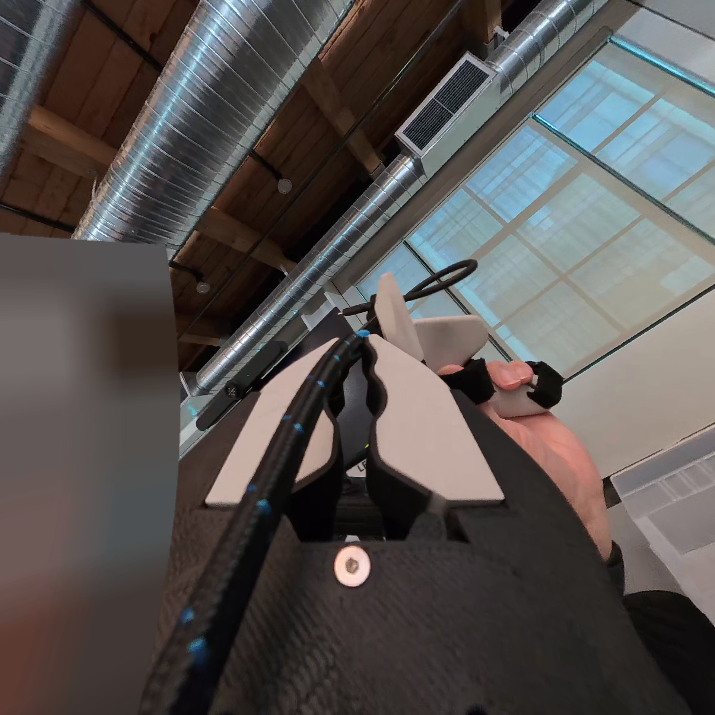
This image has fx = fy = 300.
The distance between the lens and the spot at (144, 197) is 1.56 m.
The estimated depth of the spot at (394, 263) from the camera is 3.29 m.
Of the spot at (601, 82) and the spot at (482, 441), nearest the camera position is the spot at (482, 441).
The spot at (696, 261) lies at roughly 2.19 m from the camera.
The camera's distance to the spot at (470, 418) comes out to 0.08 m.
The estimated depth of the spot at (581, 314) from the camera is 2.48 m.
